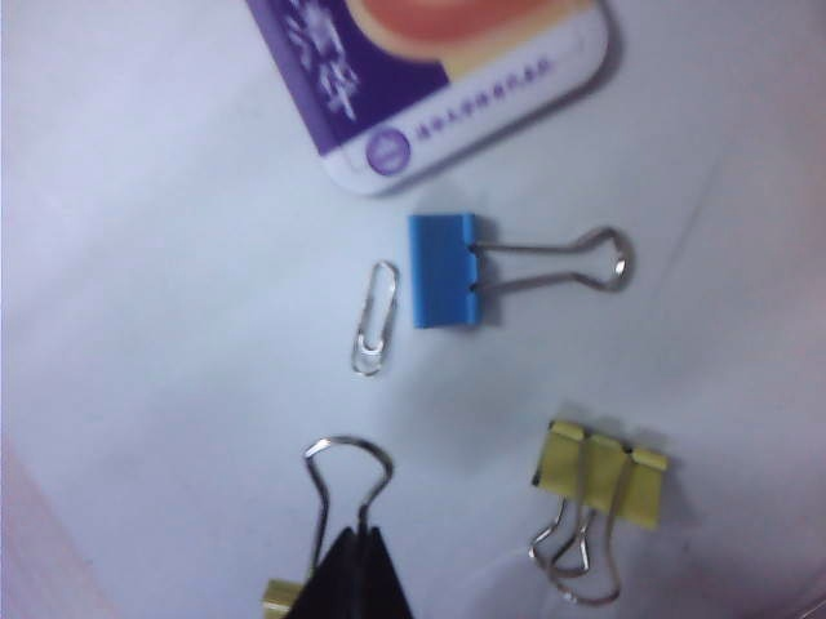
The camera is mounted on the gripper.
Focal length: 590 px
- how long the silver paper clip near <373, 319> in real life
Answer in a sentence.
- At its longest, the silver paper clip near <373, 319> measures roughly 29 mm.
- How far is it from the blue binder clip near <447, 270> over to the silver paper clip near <373, 319>? Answer in a sentence.
- Going straight from the blue binder clip near <447, 270> to the silver paper clip near <373, 319> covers 24 mm.
- Please give distance of the white table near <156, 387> from the purple-printed card near <439, 76>. Answer in a sentence.
- The white table and the purple-printed card sit about 108 mm from each other.
- Estimate depth: the white table. Answer in a sentence.
- The image puts the white table at a depth of 158 mm.
